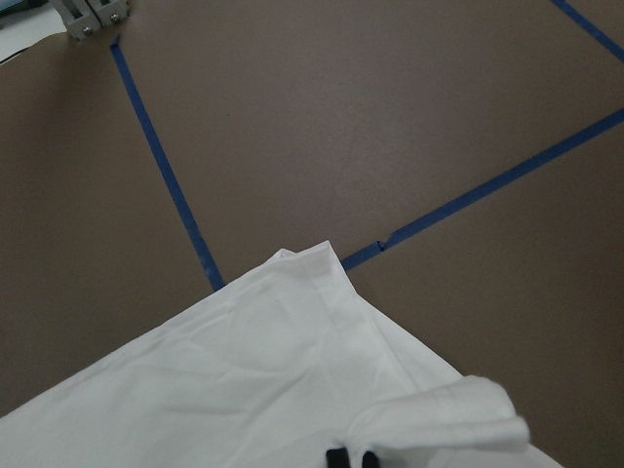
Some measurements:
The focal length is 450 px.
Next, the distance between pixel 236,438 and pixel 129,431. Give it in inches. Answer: Straight line: 3.0 in.
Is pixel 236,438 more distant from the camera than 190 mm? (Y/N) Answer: Y
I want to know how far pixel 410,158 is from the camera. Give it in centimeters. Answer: It's about 37.7 cm away.
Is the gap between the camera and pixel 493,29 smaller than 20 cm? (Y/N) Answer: N
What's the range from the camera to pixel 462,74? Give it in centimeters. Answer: Somewhere near 40.4 cm.
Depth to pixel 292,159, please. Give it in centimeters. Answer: That's 39.4 cm.
